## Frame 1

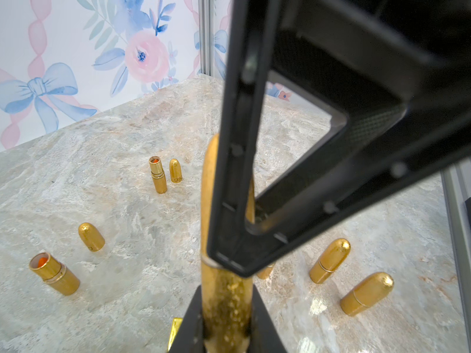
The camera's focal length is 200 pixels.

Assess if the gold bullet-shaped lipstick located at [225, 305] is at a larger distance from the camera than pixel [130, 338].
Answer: No
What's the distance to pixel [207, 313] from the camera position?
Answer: 6.7 cm
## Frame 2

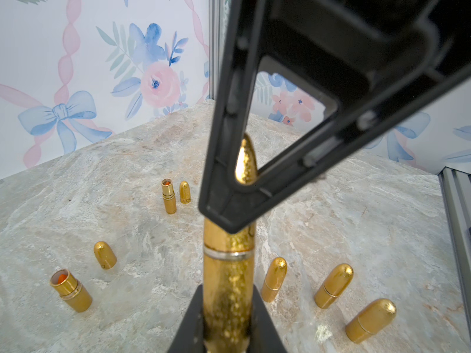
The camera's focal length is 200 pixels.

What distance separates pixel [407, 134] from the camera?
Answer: 52.3 cm
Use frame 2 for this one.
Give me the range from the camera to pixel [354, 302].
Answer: 25.6 cm
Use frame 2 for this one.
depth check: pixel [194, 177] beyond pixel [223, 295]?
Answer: Yes
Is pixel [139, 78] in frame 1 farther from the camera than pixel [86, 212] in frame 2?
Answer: Yes
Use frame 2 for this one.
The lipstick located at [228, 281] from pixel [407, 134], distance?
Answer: 64.7 cm
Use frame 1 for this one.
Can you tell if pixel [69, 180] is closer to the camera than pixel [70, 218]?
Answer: No
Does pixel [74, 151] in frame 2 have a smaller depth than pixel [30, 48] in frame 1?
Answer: No
